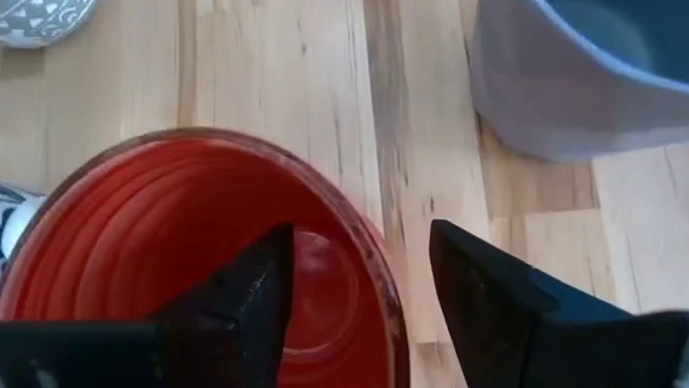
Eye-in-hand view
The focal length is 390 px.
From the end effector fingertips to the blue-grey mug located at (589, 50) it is 7 centimetres.
